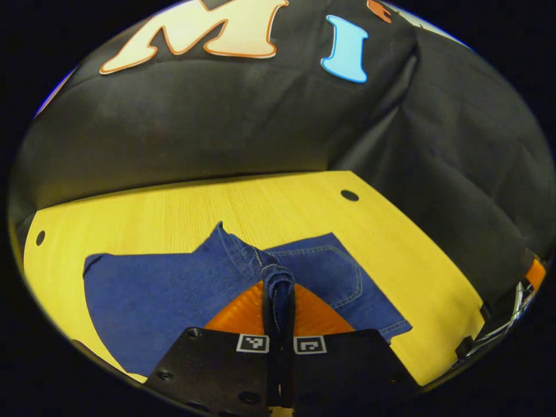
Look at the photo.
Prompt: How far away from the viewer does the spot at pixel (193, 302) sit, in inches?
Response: 6.8

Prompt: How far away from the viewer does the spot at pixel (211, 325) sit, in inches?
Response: 2.9

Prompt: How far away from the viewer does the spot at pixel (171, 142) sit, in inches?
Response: 11.8

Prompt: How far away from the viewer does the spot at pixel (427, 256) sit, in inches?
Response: 12.0

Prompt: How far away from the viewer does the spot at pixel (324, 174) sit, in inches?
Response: 21.1

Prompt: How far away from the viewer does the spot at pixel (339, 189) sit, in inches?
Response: 18.8

